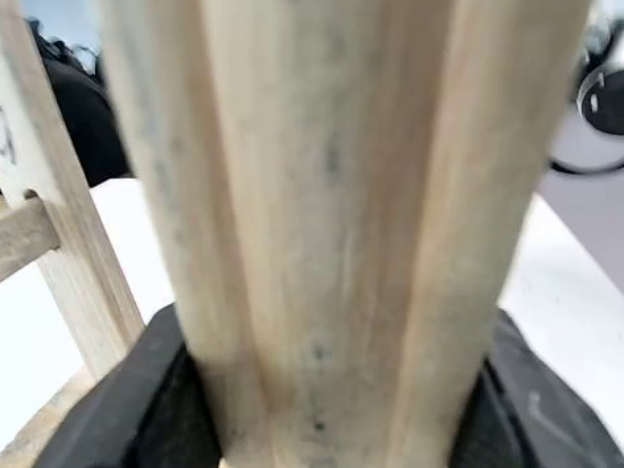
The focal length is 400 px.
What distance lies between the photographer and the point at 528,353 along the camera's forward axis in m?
0.059

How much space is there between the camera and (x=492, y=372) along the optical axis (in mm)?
57

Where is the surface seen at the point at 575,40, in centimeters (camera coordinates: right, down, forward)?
(2.7, -2.0, 4.2)

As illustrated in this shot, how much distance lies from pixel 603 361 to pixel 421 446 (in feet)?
0.818

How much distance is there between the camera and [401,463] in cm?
6.8

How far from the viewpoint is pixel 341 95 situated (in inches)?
1.79

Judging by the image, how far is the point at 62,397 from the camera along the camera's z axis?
245 millimetres

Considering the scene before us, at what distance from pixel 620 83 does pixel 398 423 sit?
32.8cm

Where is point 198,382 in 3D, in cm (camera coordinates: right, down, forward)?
(-1.9, 2.5, 6.6)

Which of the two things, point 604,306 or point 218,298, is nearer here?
point 218,298

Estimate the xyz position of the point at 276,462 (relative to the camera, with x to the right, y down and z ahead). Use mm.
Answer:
(-6, 41, 71)

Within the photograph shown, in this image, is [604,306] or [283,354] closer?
[283,354]

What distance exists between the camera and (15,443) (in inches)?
8.60

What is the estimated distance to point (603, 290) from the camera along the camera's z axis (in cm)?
30.4

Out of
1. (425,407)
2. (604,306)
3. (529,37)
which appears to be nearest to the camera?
(529,37)

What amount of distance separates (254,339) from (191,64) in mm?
38

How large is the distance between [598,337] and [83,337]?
0.318 metres

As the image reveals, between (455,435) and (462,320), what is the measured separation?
0.024 metres

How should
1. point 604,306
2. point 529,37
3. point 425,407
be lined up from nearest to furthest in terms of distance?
point 529,37 < point 425,407 < point 604,306

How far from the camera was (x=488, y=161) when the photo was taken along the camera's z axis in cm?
4.8

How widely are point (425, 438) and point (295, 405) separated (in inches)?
0.89

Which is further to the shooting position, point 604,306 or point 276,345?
point 604,306

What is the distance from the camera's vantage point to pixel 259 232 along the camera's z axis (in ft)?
0.174
